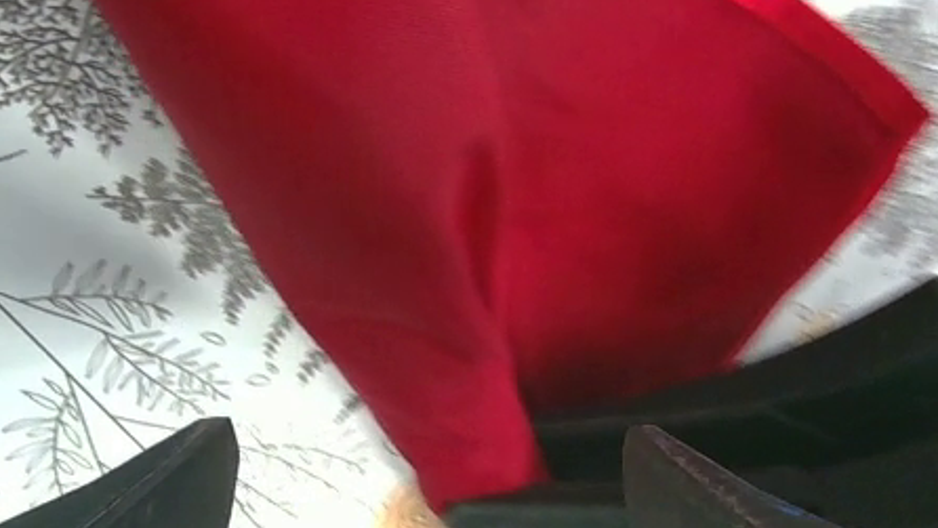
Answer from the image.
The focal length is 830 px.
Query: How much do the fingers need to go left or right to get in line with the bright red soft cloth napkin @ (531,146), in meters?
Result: 0.022 meters right, approximately.
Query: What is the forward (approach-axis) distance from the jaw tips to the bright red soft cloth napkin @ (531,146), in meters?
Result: 0.064 meters in the pointing direction.
